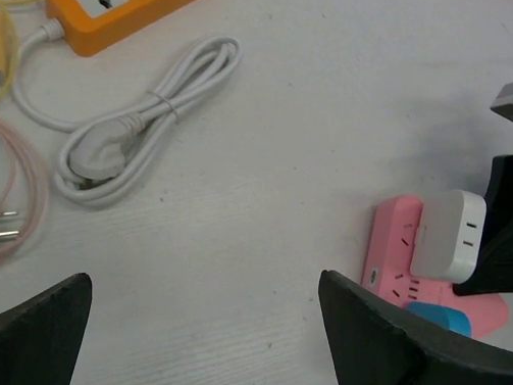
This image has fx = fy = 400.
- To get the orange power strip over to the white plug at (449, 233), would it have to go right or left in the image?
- Right
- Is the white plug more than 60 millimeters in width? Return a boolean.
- False
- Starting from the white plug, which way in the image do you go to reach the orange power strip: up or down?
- Up
